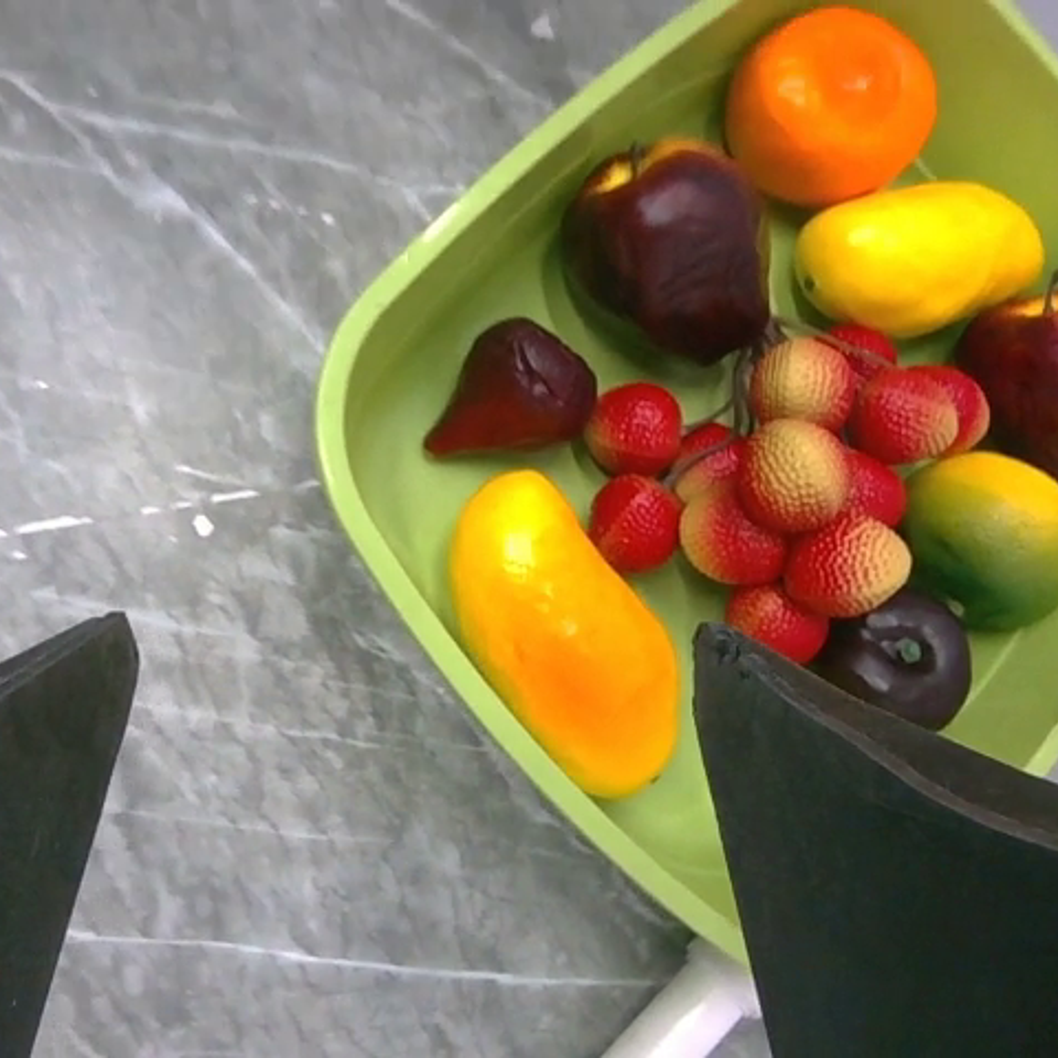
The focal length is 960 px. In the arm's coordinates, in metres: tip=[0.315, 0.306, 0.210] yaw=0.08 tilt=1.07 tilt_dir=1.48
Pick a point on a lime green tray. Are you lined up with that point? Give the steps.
Lime green tray: pixel (1026, 137)
Where the gripper would land if it went straight down: (262, 672)
Error right in the picture ≈ 0.306 m
Error up in the picture ≈ 0.226 m
Picture right, in the arm's axes = (cos(yaw), sin(yaw)) = (cos(0.08), sin(0.08)) = (0.997, 0.080)
Picture up, in the arm's axes = (-sin(yaw), cos(yaw)) = (-0.080, 0.997)
Move = error right * picture right + error up * picture up = 0.306 * (0.997, 0.080) + 0.226 * (-0.080, 0.997) = (0.287, 0.250) m
Goal = tip + move = (0.315, 0.306) + (0.287, 0.250) = (0.602, 0.556) m
Length of the move = sqrt(0.287^2 + 0.250^2) = 0.381 m
Lined up (within 0.02 m)? 0.381 >= 0.02, so no
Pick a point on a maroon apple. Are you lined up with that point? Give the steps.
Maroon apple: pixel (1052, 347)
Where the gripper would land if it went straight down: (262, 672)
Error right in the picture ≈ 0.306 m
Error up in the picture ≈ 0.132 m
Picture right, in the arm's axes = (cos(yaw), sin(yaw)) = (cos(0.08), sin(0.08)) = (0.997, 0.080)
Picture up, in the arm's axes = (-sin(yaw), cos(yaw)) = (-0.080, 0.997)
Move = error right * picture right + error up * picture up = 0.306 * (0.997, 0.080) + 0.132 * (-0.080, 0.997) = (0.295, 0.156) m
Goal = tip + move = (0.315, 0.306) + (0.295, 0.156) = (0.610, 0.462) m
Length of the move = sqrt(0.295^2 + 0.156^2) = 0.334 m
Lined up (within 0.02 m)? 0.334 >= 0.02, so no
